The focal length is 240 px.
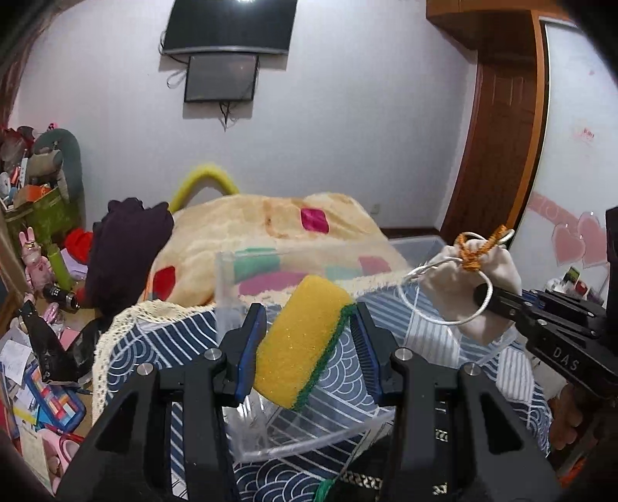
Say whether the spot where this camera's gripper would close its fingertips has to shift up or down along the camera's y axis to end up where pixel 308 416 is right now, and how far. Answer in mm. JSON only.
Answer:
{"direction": "down", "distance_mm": 103}

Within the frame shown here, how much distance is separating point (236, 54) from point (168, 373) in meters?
1.430

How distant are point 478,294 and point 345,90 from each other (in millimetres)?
1562

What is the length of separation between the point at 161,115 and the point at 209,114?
11.77 inches

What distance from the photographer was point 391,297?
10.98 inches

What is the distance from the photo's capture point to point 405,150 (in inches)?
65.42

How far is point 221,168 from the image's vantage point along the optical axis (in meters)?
1.323

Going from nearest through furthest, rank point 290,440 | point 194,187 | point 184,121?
point 290,440, point 184,121, point 194,187

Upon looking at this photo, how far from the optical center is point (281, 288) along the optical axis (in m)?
0.231

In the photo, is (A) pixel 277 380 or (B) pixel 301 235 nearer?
(A) pixel 277 380

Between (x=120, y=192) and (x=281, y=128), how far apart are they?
111.7 centimetres

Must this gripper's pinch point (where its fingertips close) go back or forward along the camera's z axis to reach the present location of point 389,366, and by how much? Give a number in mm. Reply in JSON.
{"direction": "back", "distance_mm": 57}

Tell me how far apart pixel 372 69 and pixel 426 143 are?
78.6 centimetres

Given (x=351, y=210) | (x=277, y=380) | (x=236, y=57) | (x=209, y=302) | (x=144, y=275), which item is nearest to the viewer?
(x=277, y=380)

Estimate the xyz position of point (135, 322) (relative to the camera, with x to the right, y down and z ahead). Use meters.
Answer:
(-0.197, 0.082, 0.206)

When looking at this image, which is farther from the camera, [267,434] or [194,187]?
[194,187]

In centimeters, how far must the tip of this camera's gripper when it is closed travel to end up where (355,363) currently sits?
11.3

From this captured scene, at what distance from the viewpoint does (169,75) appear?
888mm

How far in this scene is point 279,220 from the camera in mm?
696

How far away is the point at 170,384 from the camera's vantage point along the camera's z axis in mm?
61

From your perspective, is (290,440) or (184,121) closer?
(290,440)

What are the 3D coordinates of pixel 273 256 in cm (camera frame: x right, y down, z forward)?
(-3.2, 0.5, 20.9)

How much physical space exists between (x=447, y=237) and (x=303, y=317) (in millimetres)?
2416

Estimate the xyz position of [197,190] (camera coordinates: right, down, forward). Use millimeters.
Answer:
(-696, -370, 1323)

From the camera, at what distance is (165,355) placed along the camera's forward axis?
18.0cm

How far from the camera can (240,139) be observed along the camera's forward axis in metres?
1.268

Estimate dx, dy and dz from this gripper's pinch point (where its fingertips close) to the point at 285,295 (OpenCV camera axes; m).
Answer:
(-0.024, 0.011, 0.105)
